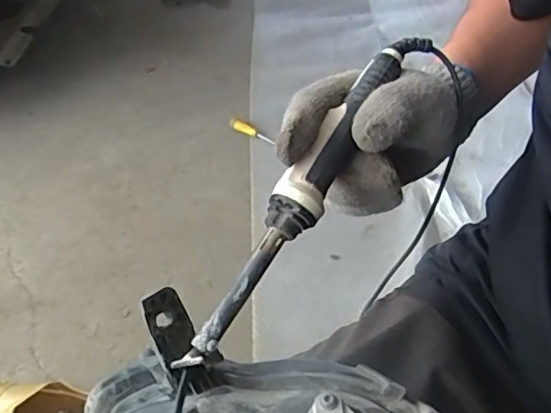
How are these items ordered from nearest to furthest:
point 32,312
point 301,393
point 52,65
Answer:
point 301,393
point 32,312
point 52,65

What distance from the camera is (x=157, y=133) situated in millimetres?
1276

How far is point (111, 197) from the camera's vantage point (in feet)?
3.630

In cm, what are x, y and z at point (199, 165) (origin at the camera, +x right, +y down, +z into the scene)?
(-16.2, -8.8, 115.8)

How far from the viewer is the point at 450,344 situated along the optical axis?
1.188 ft

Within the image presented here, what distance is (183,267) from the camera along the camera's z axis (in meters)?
0.949

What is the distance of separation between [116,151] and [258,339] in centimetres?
60.8

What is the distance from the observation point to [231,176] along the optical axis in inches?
44.30

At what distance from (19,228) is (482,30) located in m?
0.932

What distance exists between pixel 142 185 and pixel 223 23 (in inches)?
31.67

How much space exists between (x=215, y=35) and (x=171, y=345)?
1507 millimetres

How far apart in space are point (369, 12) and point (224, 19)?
460 millimetres

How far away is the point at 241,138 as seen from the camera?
4.010ft

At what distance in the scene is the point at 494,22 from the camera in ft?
1.351

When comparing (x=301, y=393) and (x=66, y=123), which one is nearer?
(x=301, y=393)

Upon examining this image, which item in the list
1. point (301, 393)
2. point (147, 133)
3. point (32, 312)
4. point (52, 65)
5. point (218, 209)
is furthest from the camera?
point (52, 65)

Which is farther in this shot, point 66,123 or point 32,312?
point 66,123

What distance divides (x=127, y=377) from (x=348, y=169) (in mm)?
173

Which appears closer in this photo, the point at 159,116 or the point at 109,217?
the point at 109,217

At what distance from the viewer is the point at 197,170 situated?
1152mm

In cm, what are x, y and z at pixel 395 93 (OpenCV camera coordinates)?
(6.8, -6.4, 30.7)

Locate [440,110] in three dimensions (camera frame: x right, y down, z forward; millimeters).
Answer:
(100, -58, 327)

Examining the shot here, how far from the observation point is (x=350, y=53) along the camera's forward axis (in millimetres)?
1499
